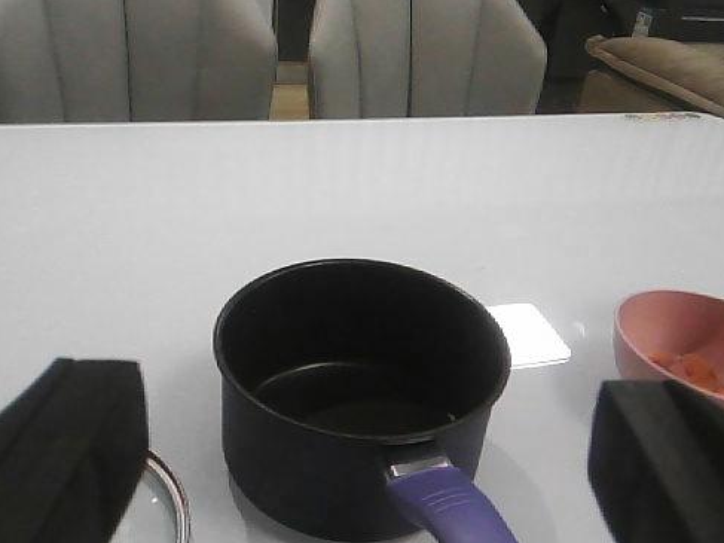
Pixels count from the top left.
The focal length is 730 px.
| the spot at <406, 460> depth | 14in |
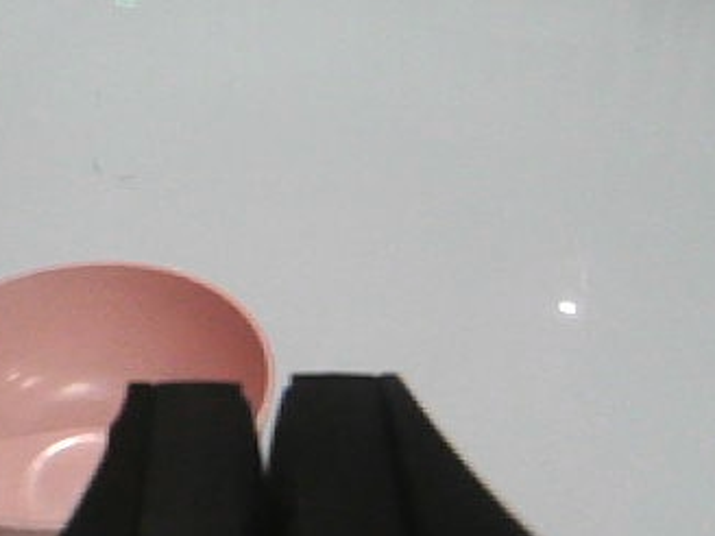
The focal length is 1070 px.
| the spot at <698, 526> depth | 16in |
